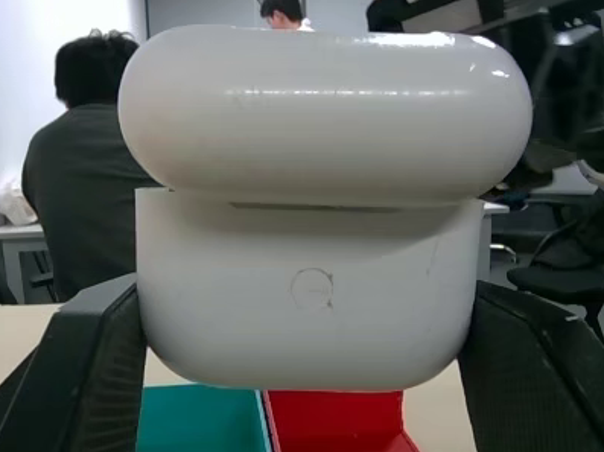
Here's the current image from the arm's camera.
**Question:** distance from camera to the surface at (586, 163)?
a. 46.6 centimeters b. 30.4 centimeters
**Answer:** b. 30.4 centimeters

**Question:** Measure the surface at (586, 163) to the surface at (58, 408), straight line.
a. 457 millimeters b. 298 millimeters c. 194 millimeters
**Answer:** b. 298 millimeters

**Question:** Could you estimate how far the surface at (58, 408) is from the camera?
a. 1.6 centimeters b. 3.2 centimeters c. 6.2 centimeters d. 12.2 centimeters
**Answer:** c. 6.2 centimeters

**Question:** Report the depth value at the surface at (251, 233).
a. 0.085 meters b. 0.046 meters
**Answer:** a. 0.085 meters

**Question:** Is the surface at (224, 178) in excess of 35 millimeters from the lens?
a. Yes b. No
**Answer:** a. Yes

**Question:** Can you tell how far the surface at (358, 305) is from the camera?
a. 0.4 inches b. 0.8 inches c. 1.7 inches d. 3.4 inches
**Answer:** d. 3.4 inches

